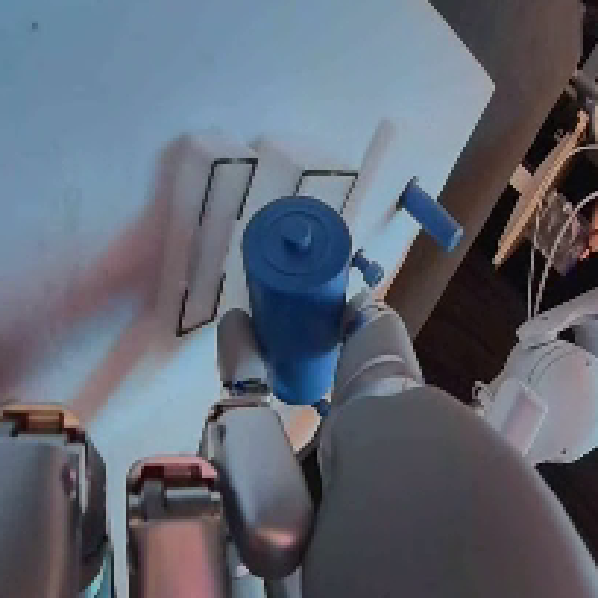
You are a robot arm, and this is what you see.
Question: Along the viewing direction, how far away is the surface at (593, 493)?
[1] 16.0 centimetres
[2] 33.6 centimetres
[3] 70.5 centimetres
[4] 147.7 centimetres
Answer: [4] 147.7 centimetres

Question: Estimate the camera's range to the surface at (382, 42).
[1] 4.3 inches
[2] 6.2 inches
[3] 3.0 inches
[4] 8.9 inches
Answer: [2] 6.2 inches

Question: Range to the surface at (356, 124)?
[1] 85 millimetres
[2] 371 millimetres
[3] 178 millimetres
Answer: [3] 178 millimetres

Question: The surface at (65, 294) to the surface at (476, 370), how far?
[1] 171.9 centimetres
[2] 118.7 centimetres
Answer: [1] 171.9 centimetres

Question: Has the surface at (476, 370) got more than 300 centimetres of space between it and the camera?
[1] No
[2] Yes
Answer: [1] No

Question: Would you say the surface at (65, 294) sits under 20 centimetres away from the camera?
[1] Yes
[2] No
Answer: [1] Yes

